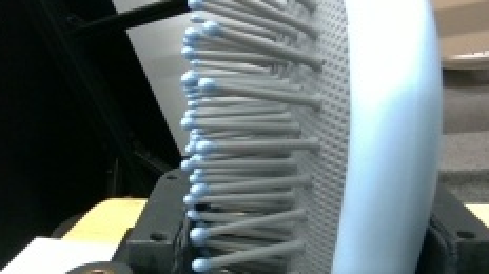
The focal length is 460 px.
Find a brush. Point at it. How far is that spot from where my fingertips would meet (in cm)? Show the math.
Where the fingertips would meet: at (288, 199), depth ≈ 11.2 cm
Brush: at (313, 85), depth ≈ 7.6 cm
Forward = object depth - fingertip depth = 7.6 - 11.2 = -3.6 cm
Right of the fingertips ≈ 0.1 cm
Down from the fingertips ≈ -2.1 cm
Total distance = √(forward² + right² + down²) = √((-3.6)² + 0.1² + (-2.1)²) = 4.2 cm
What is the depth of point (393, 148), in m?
0.064
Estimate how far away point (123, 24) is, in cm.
121.0
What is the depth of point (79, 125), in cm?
148.2
